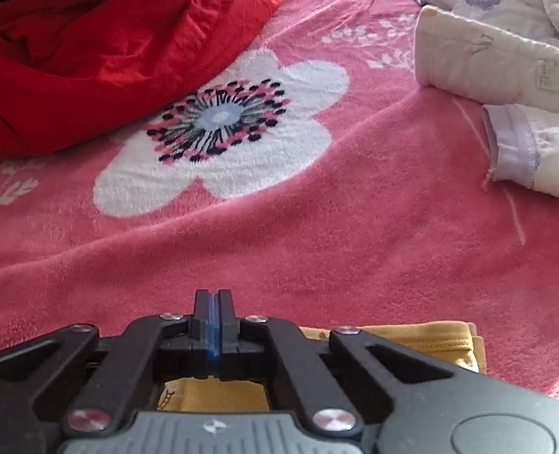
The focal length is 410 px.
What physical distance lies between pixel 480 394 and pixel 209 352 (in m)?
0.062

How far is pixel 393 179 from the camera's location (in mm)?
254

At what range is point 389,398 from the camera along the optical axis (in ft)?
0.216

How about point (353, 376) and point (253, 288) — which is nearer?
point (353, 376)

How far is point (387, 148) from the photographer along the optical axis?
0.272 metres

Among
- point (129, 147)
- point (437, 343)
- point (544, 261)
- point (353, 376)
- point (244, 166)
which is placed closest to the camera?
point (353, 376)

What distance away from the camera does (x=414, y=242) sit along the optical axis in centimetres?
22.3

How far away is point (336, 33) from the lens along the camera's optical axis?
41.8 cm

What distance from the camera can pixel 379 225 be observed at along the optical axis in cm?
23.4

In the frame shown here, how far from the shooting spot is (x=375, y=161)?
0.266 meters

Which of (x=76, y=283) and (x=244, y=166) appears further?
(x=244, y=166)

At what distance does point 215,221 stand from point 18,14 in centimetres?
28.9

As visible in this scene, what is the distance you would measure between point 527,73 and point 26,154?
42.1cm

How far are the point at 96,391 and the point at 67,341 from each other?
0.069 ft

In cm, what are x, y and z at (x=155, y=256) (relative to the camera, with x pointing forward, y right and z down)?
(23.4, -7.1, 1.8)

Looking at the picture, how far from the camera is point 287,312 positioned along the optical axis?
206 mm

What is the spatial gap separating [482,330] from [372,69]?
0.258 meters

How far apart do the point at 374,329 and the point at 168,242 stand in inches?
5.04

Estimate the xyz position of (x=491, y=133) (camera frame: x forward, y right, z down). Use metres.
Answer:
(0.254, 0.147, -0.060)

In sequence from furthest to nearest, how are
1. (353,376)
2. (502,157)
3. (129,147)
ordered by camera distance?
(129,147), (502,157), (353,376)

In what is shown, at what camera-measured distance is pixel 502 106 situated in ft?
0.871

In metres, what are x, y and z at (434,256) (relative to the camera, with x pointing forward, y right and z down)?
(0.213, 0.083, 0.017)
